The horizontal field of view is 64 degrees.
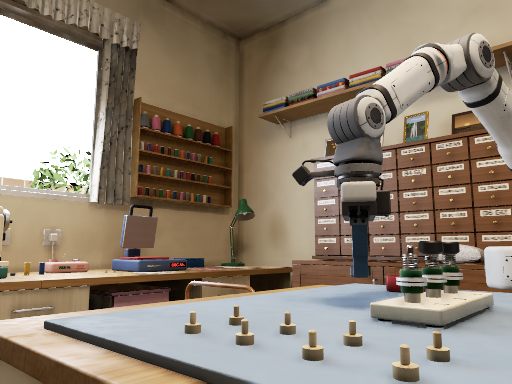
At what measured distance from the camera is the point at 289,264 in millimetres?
2775

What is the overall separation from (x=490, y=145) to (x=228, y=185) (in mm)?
1756

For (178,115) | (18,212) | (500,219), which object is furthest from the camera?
(178,115)

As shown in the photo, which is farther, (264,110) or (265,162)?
(265,162)

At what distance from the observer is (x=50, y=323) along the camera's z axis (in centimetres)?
45.0

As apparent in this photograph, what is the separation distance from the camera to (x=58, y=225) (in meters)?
2.138

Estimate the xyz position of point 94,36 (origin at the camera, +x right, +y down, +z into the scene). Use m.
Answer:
(-0.953, -0.918, 2.397)

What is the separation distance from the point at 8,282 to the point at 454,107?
7.190 feet

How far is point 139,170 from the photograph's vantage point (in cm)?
246.7

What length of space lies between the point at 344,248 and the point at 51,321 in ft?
6.303

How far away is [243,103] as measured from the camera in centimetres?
324.7

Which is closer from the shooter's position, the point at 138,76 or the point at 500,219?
the point at 500,219

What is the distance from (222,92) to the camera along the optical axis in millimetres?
3151

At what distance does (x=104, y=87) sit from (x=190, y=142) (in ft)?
2.197

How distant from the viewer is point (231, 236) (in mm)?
3079

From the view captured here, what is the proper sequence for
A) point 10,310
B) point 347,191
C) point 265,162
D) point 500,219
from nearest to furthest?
point 347,191, point 10,310, point 500,219, point 265,162

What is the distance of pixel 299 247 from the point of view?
8.972ft

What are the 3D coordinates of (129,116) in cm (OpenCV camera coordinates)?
(-76.1, -45.4, 244.3)

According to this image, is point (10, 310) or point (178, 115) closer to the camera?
point (10, 310)

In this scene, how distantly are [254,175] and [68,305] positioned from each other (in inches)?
70.07

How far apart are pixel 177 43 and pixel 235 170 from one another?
101.3cm

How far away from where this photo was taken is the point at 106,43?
2384 millimetres

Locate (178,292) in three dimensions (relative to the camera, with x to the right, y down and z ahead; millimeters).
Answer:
(-414, 537, 2169)
